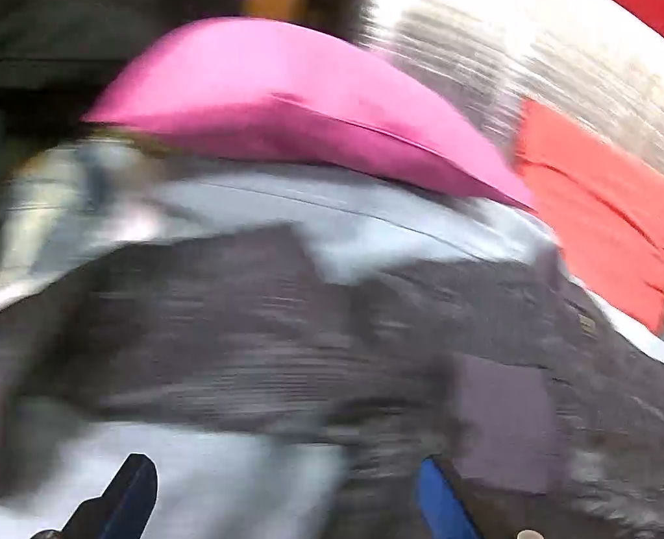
Measured from the camera, the spot at 31,371 is 167 mm away.
The distance from the camera to the spot at 525,135 is 772 mm.
In the real scene, the spot at 245,192 and the spot at 454,342 are separated by 243 mm, point to point.
The direct distance between the spot at 85,307 and the spot at 148,63 works out to 216 mm.
